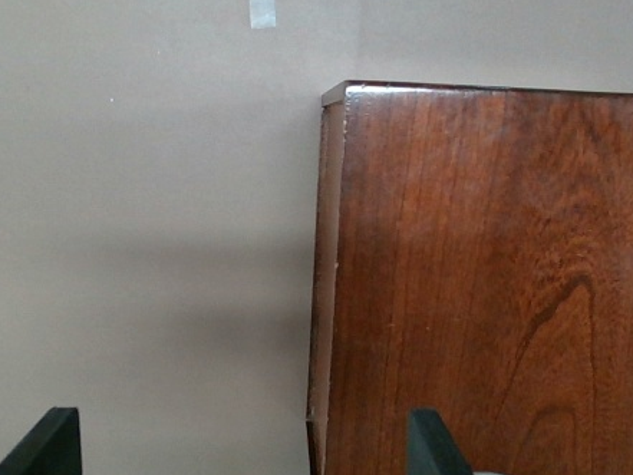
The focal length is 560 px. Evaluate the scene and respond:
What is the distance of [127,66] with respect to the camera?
51.2cm

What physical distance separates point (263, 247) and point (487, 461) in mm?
278

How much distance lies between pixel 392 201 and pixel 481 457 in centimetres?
18.5

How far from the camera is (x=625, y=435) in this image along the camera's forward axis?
1.275ft

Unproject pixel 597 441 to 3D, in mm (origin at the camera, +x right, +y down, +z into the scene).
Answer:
(188, 136, 388)

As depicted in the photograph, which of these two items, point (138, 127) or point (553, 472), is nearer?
point (553, 472)

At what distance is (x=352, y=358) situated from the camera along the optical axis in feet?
1.191

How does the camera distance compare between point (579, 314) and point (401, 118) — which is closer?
point (401, 118)

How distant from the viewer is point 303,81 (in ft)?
1.729

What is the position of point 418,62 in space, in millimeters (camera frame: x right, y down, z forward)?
(97, -167, 532)

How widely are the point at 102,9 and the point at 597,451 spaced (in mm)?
539

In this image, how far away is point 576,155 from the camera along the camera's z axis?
0.347m

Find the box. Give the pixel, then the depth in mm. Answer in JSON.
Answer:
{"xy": [520, 297], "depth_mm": 363}

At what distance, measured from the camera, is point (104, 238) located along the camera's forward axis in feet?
1.781

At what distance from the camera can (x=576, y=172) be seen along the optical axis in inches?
13.75

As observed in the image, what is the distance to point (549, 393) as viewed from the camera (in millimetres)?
378

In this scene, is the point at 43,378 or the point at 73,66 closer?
the point at 73,66

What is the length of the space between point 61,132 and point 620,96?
466 millimetres
